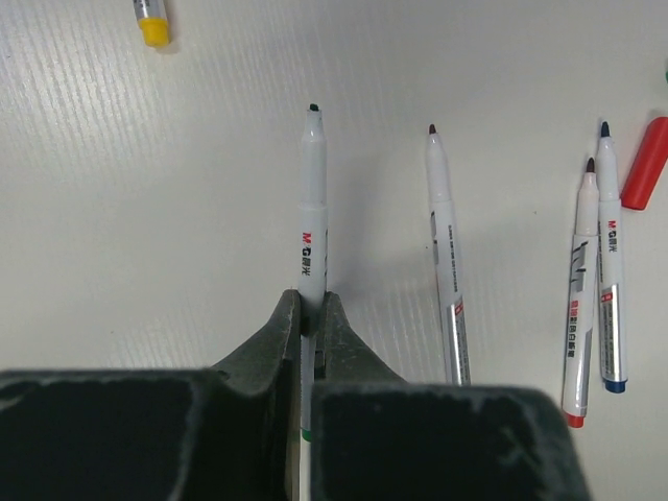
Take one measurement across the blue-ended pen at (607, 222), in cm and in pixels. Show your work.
Physical span ≈ 13.5 cm
Opposite edges: (604, 121), (614, 392)
Apparent span = √((614 - 604)² + (392 - 121)²) = 271 px
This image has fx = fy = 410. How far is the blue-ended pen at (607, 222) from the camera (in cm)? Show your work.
Distance = focal length · physical span / apparent span = 410 · 13.5 / 271 = 20.4 cm
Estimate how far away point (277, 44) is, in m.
0.16
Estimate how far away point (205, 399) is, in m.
0.04
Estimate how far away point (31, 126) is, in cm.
15.9
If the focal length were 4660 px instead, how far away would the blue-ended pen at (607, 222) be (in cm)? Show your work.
Distance = focal length · physical span / apparent span = 4660 · 13.5 / 271 = 232.1 cm
